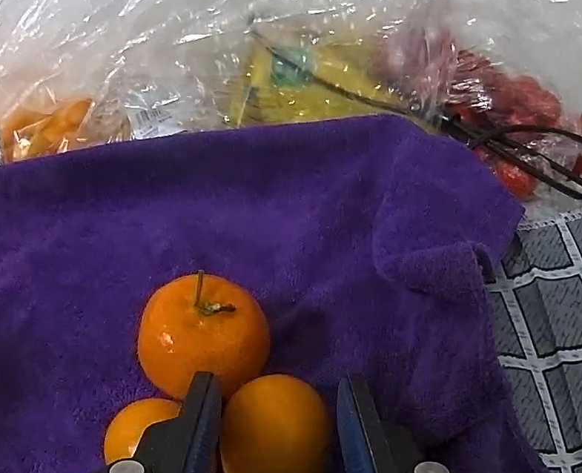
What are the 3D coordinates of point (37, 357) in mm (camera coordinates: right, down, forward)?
(-109, 51, 170)

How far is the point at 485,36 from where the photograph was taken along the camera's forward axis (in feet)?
0.828

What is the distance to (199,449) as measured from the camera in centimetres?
8.2

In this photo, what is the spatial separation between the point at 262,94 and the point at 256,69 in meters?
0.017

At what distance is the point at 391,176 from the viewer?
0.645 ft

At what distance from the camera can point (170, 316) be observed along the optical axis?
0.134 meters

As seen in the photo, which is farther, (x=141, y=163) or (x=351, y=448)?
(x=141, y=163)

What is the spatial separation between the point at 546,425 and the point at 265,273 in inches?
4.96

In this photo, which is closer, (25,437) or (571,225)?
(25,437)

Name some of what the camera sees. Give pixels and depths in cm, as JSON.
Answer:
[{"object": "oval orange", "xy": [274, 450], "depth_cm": 10.4}]

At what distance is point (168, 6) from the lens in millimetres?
264

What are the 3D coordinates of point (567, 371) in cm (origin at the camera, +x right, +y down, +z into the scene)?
(10.2, 4.8, 14.0)

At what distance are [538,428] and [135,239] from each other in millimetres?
197

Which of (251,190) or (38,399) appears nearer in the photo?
(38,399)

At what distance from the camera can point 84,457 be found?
0.134 meters

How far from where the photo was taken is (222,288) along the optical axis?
14.0 centimetres

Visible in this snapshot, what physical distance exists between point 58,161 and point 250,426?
0.203 metres

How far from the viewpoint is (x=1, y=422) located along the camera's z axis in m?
0.145
